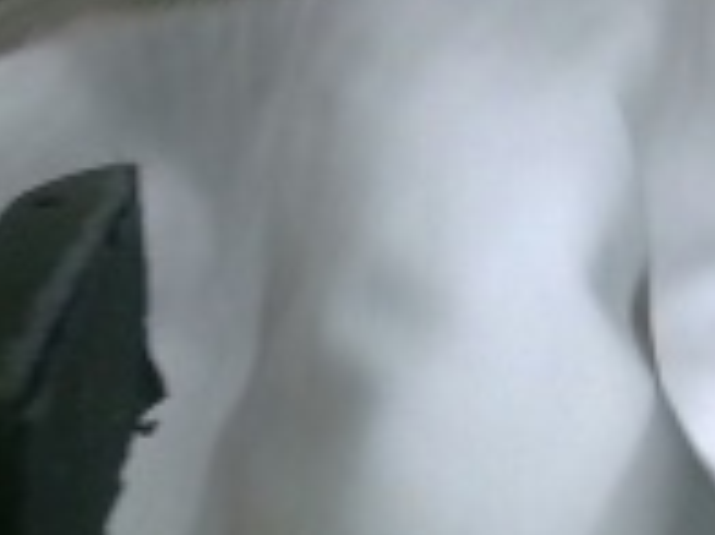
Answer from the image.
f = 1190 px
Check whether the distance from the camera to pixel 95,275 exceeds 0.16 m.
no
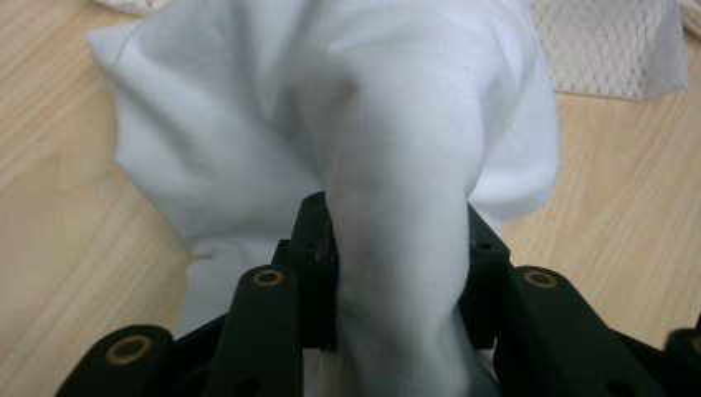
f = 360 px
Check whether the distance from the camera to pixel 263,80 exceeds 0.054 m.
yes
